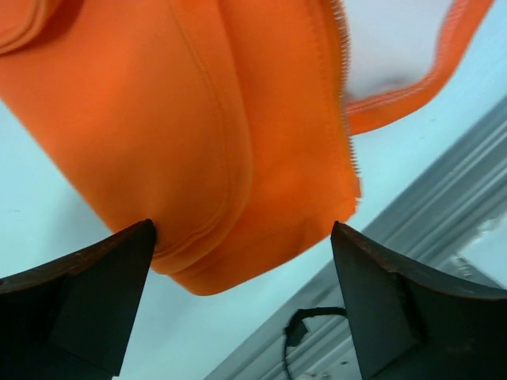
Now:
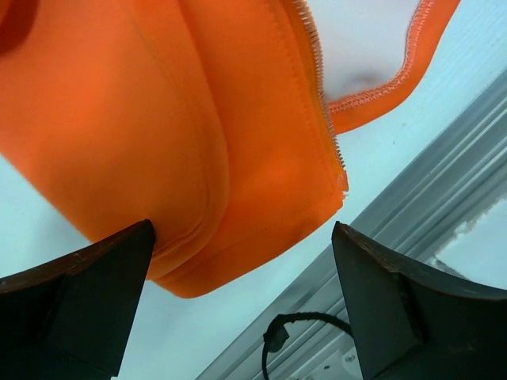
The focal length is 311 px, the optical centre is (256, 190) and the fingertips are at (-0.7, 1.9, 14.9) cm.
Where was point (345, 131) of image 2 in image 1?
[369, 130]
